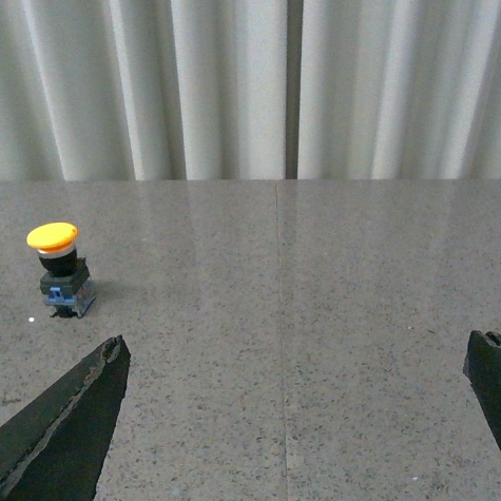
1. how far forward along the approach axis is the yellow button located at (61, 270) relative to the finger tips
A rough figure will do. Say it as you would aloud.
two hundred thirteen millimetres
